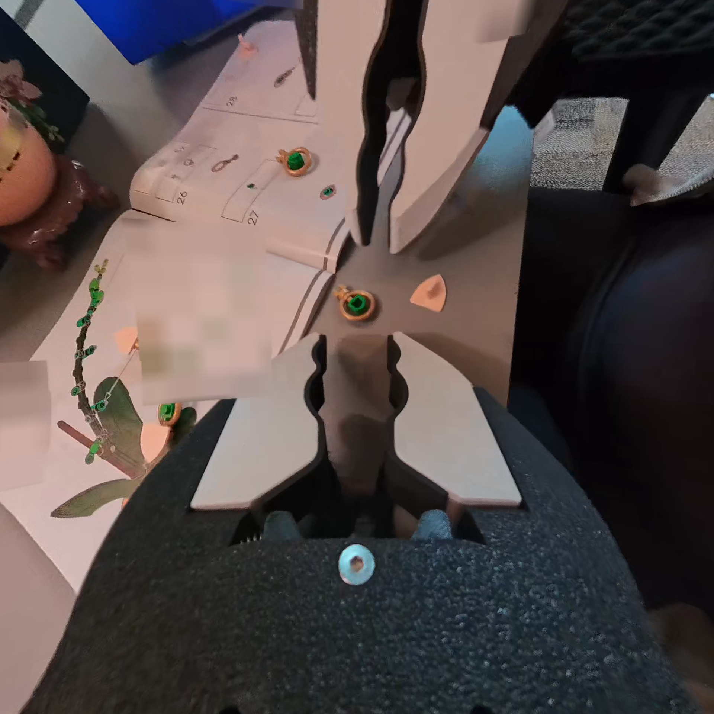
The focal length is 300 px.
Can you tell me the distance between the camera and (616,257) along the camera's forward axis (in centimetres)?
23.6

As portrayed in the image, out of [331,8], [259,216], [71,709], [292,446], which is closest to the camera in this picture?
[71,709]

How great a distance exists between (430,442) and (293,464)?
0.03m

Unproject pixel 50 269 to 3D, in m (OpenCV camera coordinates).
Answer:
(-0.221, -0.063, 0.216)

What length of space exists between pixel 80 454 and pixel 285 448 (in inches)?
6.79

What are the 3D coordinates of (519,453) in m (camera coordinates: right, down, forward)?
(0.039, 0.023, 0.073)

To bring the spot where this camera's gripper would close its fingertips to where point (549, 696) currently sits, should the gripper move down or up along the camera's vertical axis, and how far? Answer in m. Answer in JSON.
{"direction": "down", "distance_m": 0.051}

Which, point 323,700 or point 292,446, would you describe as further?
point 292,446

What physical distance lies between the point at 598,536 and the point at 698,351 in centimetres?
17.7

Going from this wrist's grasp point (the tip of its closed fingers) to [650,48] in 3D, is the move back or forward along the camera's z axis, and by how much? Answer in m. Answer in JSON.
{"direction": "forward", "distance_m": 0.060}

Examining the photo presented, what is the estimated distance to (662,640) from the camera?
0.599 ft

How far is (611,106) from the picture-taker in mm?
930

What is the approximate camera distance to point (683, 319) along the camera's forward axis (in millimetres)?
172

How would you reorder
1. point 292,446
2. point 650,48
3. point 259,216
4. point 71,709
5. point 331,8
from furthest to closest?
point 650,48 > point 259,216 > point 331,8 > point 292,446 > point 71,709

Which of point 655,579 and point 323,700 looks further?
point 655,579

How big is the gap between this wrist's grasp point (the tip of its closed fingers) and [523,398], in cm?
18.5

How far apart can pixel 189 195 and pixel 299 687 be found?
0.798 ft

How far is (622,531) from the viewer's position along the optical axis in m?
0.20

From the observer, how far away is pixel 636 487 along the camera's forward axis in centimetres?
18.5

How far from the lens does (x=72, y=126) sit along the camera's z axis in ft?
0.87

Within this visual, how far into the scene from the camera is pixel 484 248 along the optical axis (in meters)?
0.15

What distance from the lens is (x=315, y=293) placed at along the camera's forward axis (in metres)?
0.16

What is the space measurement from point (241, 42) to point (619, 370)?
0.38 meters

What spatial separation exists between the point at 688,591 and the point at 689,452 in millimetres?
103

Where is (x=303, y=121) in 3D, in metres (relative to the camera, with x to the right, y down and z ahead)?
(-0.036, -0.161, 0.204)

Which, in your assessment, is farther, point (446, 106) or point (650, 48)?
point (650, 48)

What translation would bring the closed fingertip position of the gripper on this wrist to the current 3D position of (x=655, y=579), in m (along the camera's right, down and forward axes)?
(0.195, 0.154, 0.052)
